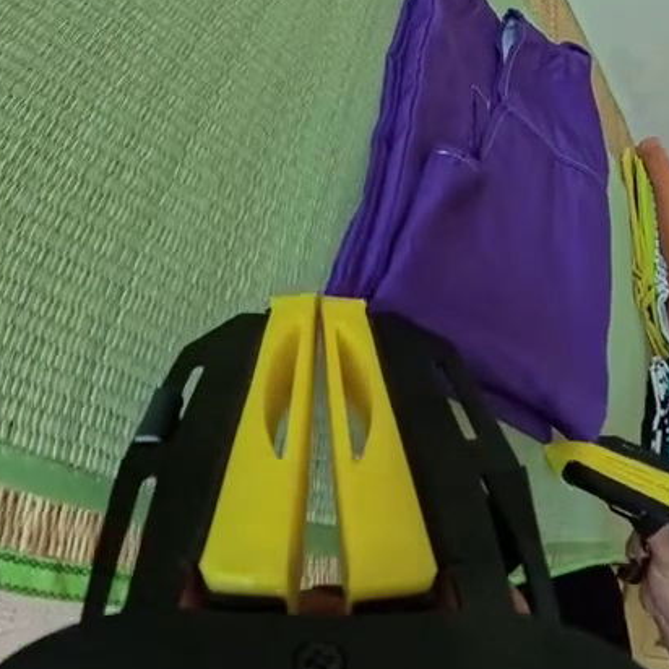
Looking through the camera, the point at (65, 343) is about 14.8 centimetres away.
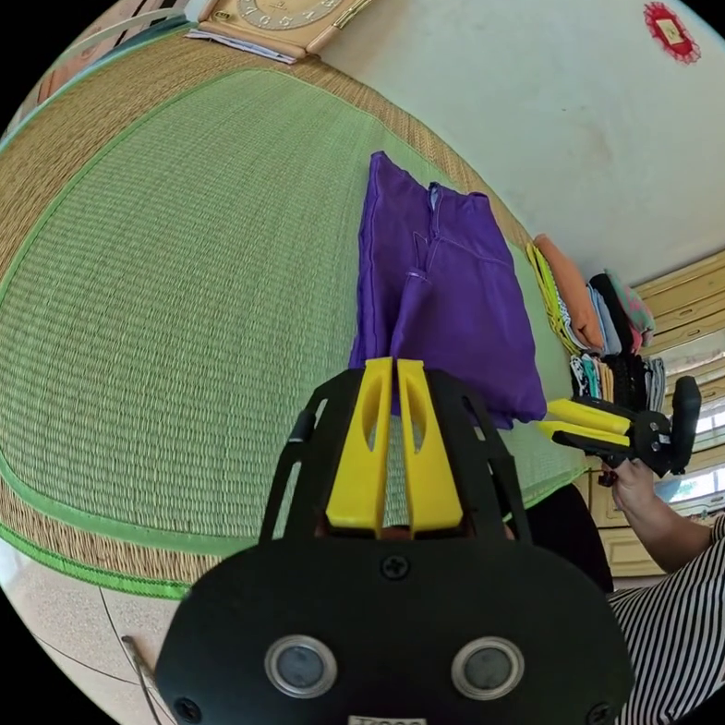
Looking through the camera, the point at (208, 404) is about 16.7 centimetres away.
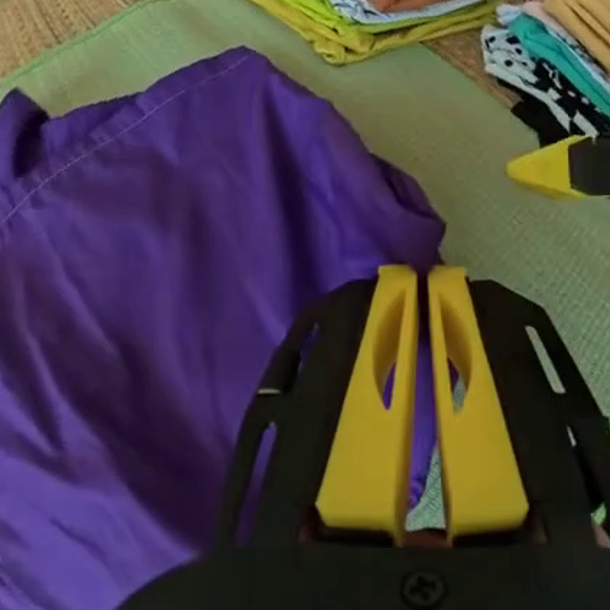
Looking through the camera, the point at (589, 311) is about 30.3 centimetres away.
